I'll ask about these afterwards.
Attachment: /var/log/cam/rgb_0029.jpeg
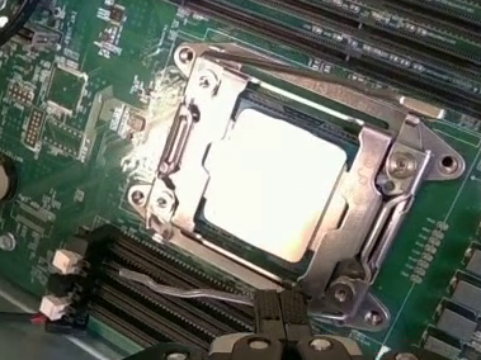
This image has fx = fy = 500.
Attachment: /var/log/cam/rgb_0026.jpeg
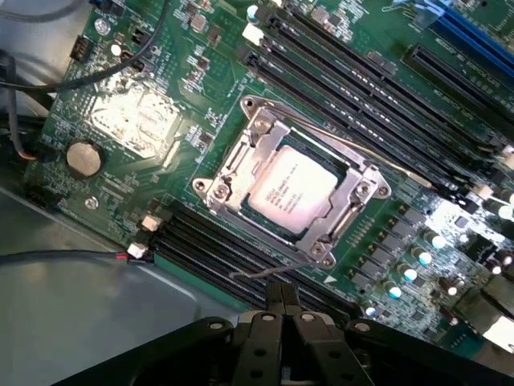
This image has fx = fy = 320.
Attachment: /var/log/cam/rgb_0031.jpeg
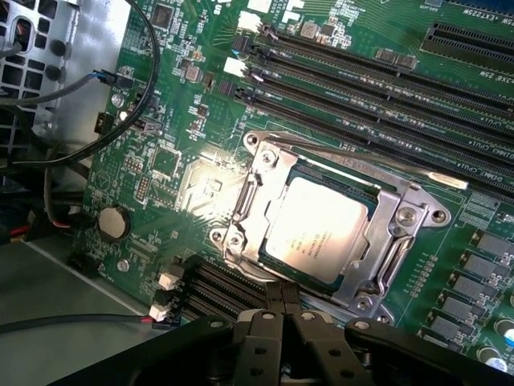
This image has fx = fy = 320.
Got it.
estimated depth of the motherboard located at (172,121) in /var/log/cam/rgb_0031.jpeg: 17.6 centimeters
